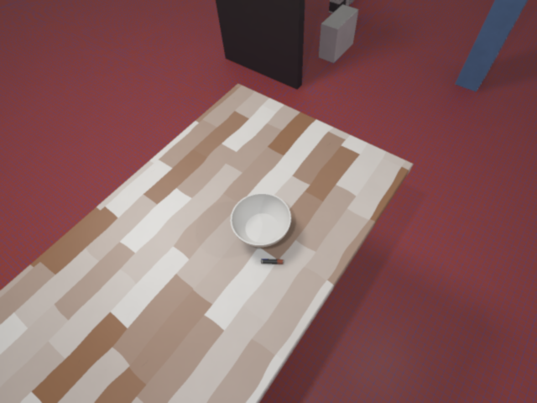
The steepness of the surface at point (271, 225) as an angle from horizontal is 0 deg.
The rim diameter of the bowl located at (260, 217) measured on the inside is 0.117 metres.
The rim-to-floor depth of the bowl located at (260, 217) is 0.041 metres.
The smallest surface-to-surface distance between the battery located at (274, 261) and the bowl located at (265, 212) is 0.023 metres.
